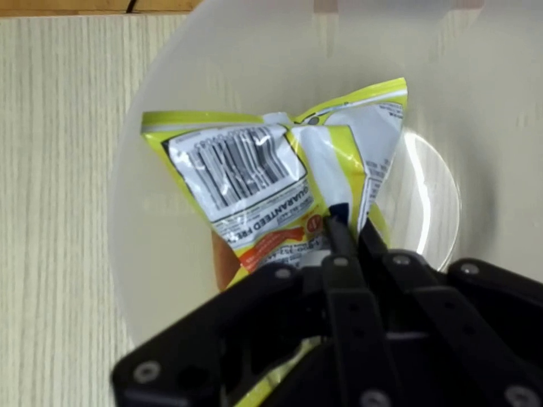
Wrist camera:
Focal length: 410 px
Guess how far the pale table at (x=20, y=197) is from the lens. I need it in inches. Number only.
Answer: 9.2
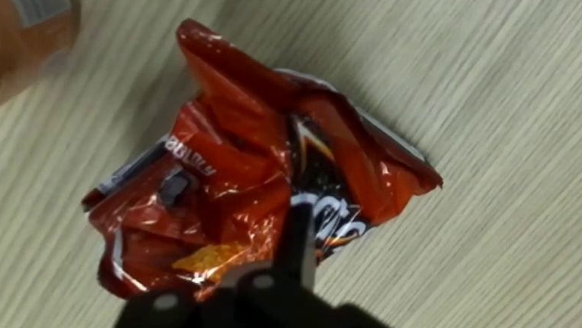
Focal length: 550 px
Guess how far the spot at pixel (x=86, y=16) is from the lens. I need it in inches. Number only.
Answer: 8.7
